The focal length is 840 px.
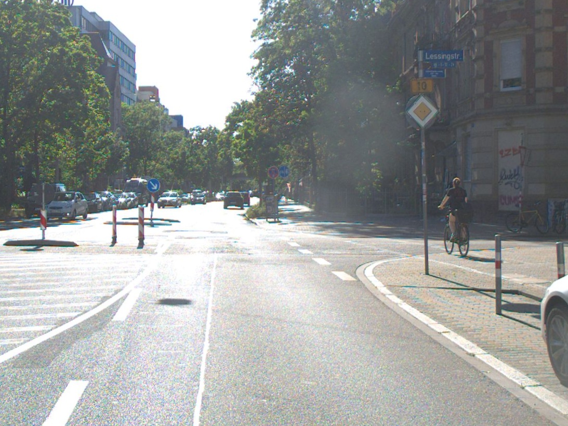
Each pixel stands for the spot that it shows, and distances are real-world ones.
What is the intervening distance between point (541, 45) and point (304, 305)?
2567 cm

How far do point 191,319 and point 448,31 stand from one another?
34812mm

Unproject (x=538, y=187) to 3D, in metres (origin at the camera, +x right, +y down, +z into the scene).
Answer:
(10.11, -0.96, 34.20)

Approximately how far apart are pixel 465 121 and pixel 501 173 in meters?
3.69

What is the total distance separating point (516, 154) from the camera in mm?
34635

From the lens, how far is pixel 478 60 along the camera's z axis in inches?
1414

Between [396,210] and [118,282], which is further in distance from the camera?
[396,210]

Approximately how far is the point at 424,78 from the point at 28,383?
43892 mm

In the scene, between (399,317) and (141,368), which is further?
(399,317)

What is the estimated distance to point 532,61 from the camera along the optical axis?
112 ft

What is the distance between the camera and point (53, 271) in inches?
585

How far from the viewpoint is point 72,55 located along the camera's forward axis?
150 feet

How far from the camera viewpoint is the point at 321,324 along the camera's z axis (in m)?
9.63

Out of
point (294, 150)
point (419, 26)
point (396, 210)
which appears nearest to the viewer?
point (396, 210)

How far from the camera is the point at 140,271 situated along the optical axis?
15.0m

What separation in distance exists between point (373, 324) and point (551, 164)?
26.3 meters

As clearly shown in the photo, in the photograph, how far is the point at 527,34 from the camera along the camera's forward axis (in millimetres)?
34309

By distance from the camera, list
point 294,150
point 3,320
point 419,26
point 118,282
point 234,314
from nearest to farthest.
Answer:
point 3,320
point 234,314
point 118,282
point 419,26
point 294,150

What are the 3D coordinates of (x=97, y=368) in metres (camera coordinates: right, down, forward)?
(-1.60, 1.27, 7.15)

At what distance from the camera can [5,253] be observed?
18.5 metres

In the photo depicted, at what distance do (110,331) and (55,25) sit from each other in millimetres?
42837

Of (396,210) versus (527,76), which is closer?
(527,76)

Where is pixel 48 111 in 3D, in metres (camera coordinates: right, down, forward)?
(-14.03, -5.73, 49.09)
